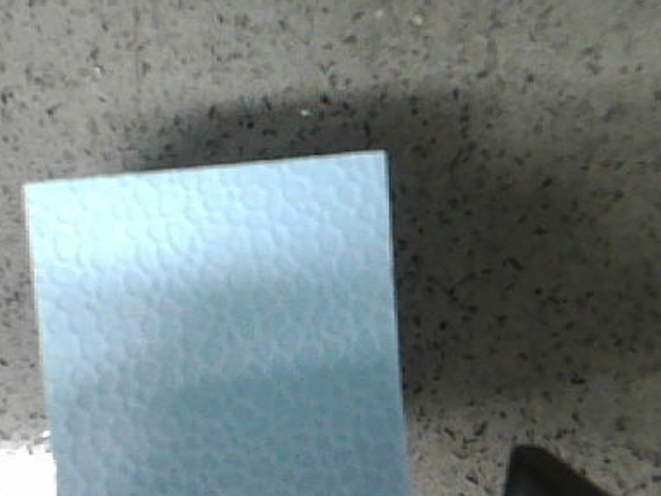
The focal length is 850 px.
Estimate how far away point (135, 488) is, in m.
0.143
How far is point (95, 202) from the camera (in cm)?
14.3
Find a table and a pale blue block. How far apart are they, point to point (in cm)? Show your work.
Table: at (594, 54), depth ≈ 19.4 cm
Pale blue block: at (219, 347), depth ≈ 14.2 cm
Offset across the image ≈ 10.5 cm
Depth offset = 19.4 − 14.2 = 5.2 cm
Distance = √(offset across the image² + depth offset²) = √(10.5² + 5.2²) = 11.7 cm
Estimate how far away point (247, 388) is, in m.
0.142
